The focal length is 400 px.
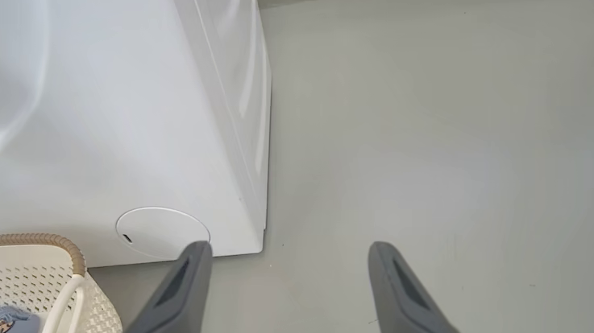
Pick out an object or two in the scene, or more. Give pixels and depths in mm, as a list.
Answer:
- round cover (163, 232): 428 mm
- grey floor (527, 141): 557 mm
- white washing machine (99, 60): 276 mm

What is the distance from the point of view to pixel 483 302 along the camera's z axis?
410 mm

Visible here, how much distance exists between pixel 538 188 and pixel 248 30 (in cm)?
41.2

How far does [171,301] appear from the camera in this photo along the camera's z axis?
80mm

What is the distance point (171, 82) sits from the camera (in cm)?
29.1

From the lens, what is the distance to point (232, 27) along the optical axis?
0.42m

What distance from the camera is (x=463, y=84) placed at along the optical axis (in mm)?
665

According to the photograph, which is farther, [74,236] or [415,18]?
[415,18]

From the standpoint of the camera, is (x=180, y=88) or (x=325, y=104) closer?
(x=180, y=88)

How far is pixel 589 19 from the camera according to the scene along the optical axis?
74.3cm

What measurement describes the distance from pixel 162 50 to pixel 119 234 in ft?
0.81

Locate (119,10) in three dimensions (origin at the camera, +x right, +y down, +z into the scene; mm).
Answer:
(-112, -99, 251)

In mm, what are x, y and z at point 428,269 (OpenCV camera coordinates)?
(145, 114, 445)

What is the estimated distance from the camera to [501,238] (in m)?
0.46

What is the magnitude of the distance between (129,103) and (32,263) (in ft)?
0.81

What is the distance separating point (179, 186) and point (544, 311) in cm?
37.8

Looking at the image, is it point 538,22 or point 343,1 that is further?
point 343,1

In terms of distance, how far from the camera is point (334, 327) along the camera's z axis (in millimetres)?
411
